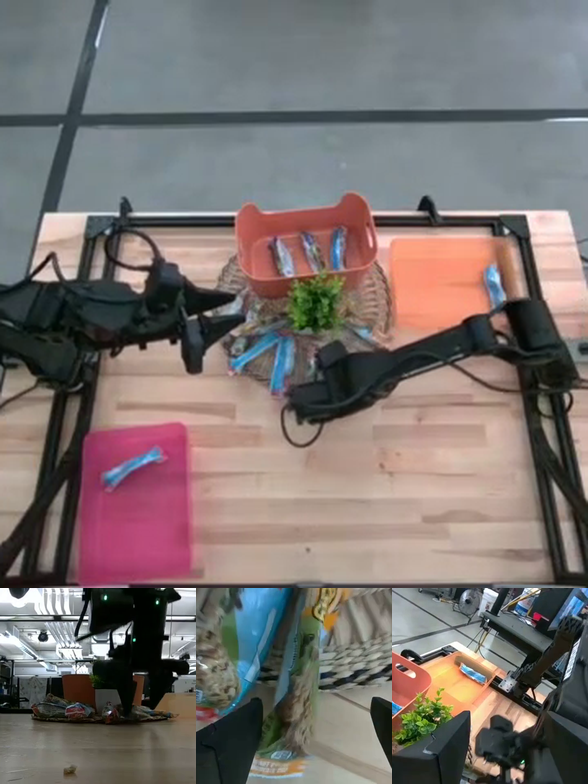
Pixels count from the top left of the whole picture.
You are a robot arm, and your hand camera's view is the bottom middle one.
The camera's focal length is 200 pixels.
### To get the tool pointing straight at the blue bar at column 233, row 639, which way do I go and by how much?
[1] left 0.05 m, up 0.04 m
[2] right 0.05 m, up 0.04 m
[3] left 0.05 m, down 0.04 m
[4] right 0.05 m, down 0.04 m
[1] left 0.05 m, up 0.04 m

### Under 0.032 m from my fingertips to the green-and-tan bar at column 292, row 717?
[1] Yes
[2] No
[1] Yes

